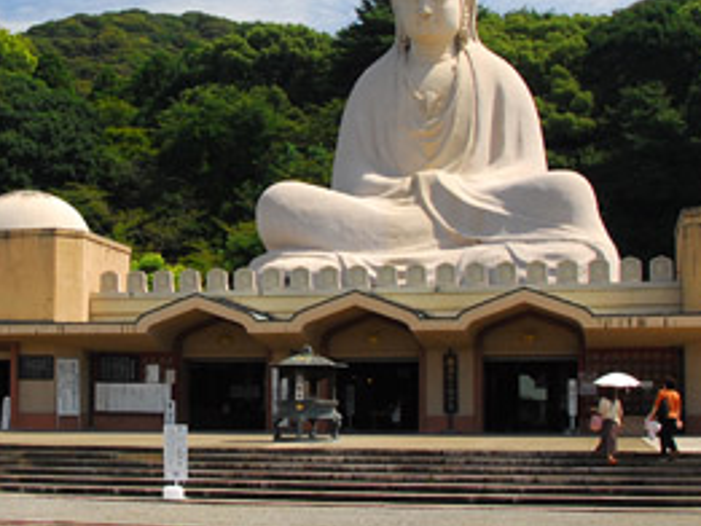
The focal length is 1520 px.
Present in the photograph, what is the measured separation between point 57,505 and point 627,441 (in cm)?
880

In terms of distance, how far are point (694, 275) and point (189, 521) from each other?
37.4 ft

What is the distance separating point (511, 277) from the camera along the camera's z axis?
86.7 ft

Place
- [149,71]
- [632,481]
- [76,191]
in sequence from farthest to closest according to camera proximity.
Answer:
1. [149,71]
2. [76,191]
3. [632,481]

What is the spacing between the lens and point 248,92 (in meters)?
54.2

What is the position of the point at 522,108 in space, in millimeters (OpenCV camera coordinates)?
(3465, -3139, 31261)

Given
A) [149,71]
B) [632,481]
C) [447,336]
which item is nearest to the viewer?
[632,481]

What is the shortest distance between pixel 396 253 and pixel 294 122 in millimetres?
24085

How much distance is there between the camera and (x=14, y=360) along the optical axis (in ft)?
89.3

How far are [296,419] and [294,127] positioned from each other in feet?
91.1

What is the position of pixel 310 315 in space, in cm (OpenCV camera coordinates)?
(-68, 87, 2548)

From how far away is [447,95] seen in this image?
31024 mm

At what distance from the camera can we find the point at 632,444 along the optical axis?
2258cm

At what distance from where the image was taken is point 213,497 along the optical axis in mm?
19857

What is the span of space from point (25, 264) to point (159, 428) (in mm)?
3810

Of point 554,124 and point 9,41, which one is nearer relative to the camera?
point 554,124

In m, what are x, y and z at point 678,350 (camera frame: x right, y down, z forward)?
(5.27, 1.39, 25.52)

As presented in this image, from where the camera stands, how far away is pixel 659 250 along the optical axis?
47013 mm

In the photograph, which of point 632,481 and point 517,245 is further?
point 517,245

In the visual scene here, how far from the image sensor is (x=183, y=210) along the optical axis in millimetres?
49447

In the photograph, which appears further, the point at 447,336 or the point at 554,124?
the point at 554,124

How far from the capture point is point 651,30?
49657mm

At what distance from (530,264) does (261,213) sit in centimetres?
555
